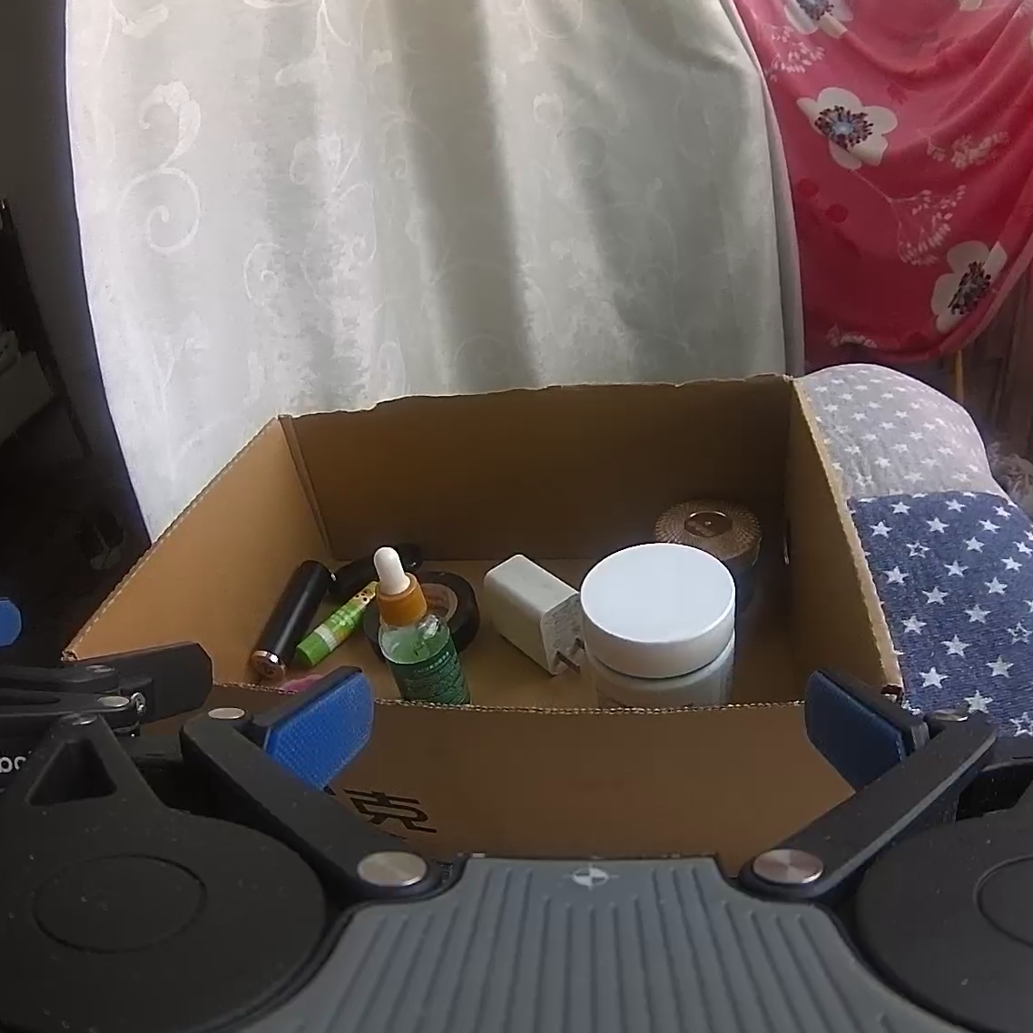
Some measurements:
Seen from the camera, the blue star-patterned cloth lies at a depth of 30.6 centimetres.
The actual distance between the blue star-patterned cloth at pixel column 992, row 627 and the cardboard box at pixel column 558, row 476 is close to 25.1 centimetres.
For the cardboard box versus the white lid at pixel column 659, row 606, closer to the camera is the white lid.
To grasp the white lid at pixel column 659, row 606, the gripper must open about 4.7 centimetres.
